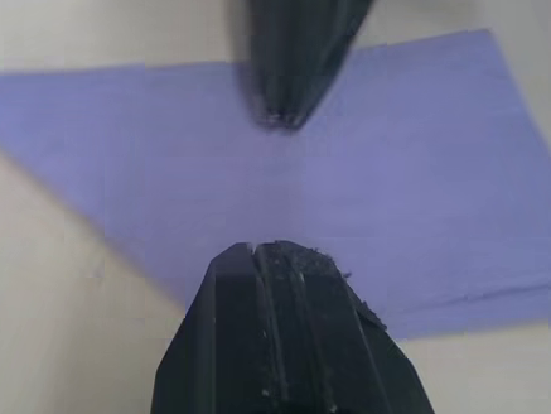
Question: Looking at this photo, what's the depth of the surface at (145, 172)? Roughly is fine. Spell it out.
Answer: ten centimetres

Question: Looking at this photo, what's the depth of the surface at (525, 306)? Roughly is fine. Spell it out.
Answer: nine centimetres

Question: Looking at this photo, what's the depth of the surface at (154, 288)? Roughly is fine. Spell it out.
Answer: nine centimetres

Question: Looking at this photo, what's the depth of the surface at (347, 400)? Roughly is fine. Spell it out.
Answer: six centimetres

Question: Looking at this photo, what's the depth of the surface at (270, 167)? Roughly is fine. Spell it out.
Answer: eleven centimetres

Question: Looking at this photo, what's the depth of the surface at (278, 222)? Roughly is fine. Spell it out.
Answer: ten centimetres

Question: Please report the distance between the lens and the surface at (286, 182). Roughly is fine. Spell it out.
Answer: eleven centimetres

